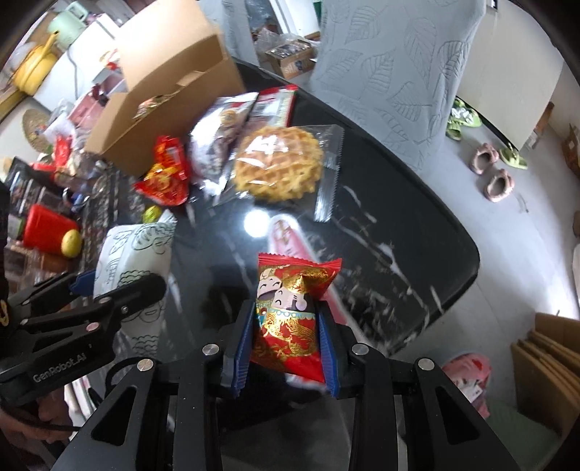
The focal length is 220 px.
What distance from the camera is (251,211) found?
0.713ft

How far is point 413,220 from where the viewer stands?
0.556 ft

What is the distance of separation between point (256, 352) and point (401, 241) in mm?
142

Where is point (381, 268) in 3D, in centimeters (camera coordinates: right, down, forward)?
(7.7, 1.7, 16.7)

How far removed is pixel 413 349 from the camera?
2.263 ft

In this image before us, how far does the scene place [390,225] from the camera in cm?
17.4

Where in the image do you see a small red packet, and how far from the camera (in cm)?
(290,312), 9.9 cm

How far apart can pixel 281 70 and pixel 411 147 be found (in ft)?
4.616

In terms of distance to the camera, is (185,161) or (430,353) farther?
(430,353)

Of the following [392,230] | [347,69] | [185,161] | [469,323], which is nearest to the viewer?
[392,230]

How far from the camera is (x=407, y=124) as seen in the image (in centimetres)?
39.1

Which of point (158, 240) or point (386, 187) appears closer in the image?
point (158, 240)

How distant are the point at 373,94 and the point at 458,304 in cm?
81.2

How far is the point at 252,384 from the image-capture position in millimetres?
170

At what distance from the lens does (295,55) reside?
3.815 ft

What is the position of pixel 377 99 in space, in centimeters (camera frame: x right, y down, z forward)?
(21.9, -35.1, 41.3)

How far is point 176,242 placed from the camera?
23.8 cm

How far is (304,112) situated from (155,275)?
241 mm
